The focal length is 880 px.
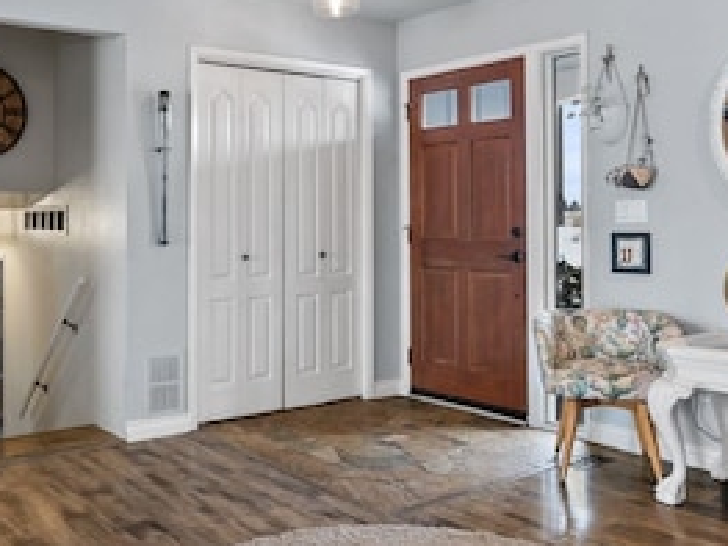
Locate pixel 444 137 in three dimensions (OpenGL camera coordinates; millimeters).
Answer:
(490, 865, -5591)

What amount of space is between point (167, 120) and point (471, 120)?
185cm

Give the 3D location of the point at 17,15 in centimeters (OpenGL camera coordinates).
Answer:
(-177, 132, -427)

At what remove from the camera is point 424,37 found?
5.67 meters

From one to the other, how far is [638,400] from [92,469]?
2.55 meters

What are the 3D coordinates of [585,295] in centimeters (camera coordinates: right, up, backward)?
(116, -11, -484)

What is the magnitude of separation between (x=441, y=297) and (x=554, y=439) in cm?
122

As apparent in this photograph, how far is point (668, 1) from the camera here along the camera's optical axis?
4.38 m

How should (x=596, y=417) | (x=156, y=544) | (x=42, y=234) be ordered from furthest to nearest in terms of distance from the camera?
(x=42, y=234) > (x=596, y=417) > (x=156, y=544)

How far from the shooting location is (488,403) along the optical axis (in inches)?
215

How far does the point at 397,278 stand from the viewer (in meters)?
5.96

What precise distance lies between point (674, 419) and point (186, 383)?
2537 millimetres

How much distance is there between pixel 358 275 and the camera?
5.79 meters

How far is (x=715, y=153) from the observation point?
13.9ft

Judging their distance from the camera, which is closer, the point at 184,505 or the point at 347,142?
the point at 184,505

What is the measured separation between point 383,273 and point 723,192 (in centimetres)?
231

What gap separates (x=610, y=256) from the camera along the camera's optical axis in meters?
4.72

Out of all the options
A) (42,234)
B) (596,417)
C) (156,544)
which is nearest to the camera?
(156,544)

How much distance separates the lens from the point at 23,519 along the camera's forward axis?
3.47 meters

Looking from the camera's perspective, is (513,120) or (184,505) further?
(513,120)

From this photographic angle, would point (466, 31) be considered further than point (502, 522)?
Yes

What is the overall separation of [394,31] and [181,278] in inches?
89.2

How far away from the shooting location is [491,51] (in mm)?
5236
